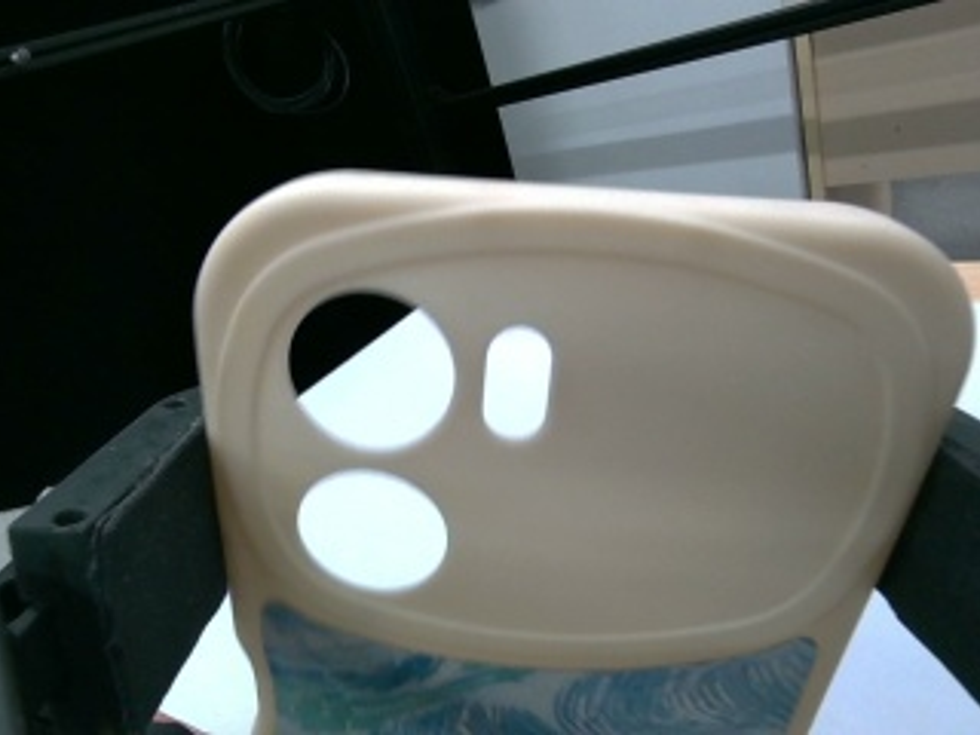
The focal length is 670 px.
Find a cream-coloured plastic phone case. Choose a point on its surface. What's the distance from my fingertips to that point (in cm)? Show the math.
Where the fingertips would meet: pixel (528, 405), depth ≈ 11.2 cm
Cream-coloured plastic phone case: pixel (641, 589), depth ≈ 8.0 cm
Ahead = object depth - fingertip depth = 8.0 - 11.2 = -3.2 cm
Right of the fingertips ≈ 1.1 cm
Down from the fingertips ≈ 2.0 cm
Straight-line distance = sqrt(ahead^2 + right^2 + down^2) = sqrt((-3.2)^2 + 1.1^2 + 2.0^2) = 3.9 cm
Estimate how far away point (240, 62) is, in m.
1.369
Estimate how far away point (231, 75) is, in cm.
135.7
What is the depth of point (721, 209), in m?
0.066
